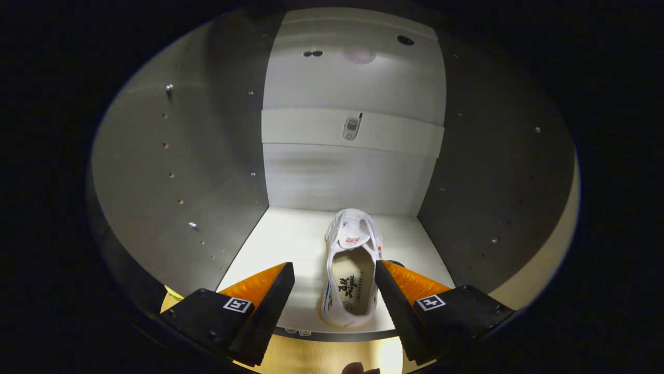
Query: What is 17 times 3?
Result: 51
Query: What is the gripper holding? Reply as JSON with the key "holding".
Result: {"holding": null}
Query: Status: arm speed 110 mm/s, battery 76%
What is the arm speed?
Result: 110 mm/s
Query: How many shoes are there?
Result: There is one shoe.
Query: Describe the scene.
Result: A wide-angle view looks into a box-like compartment with grey side walls and a pale back and floor. A white shoe with a beige insole sits on the floor, and two black-and-orange gripper fingers reach in from the bottom of the view.
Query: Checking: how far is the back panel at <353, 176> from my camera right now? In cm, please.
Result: Approximately 32.4 centimetres.
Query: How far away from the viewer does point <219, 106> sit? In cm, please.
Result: The camera is 14.4 centimetres from point <219, 106>.
